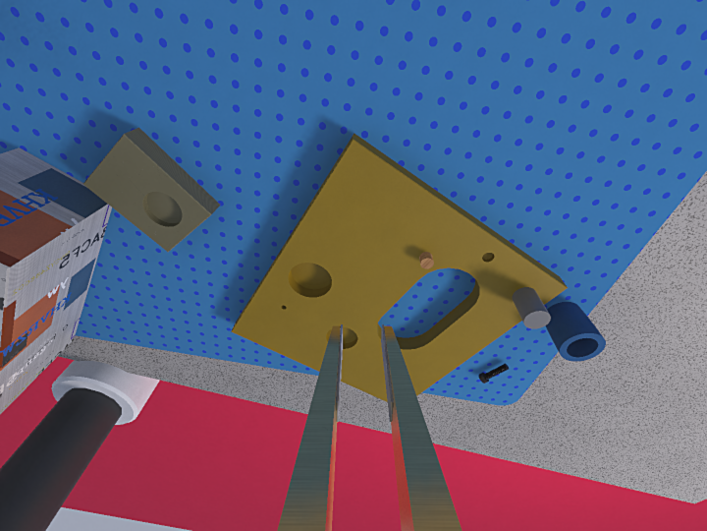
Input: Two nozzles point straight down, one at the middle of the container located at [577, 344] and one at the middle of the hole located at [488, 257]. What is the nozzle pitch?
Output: 3.9in
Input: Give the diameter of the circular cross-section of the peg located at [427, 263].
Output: 0.4in
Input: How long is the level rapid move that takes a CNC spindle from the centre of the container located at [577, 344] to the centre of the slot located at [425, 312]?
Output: 4.5in
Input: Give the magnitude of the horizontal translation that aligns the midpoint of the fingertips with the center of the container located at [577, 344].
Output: 7.4in
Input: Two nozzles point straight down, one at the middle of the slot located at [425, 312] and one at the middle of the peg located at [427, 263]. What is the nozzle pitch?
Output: 2.1in
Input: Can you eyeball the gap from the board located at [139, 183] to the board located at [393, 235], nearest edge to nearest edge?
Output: 2.0in
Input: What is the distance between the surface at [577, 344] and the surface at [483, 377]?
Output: 3.5in
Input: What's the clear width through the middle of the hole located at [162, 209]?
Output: 1.0in
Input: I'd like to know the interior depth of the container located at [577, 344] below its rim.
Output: 1.2in
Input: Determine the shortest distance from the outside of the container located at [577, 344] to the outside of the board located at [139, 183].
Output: 10.4in
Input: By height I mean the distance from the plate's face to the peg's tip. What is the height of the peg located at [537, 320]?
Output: 1.0in
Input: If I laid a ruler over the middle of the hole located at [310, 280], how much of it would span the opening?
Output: 1.3in
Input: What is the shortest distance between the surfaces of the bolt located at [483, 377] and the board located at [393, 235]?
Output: 1.4in
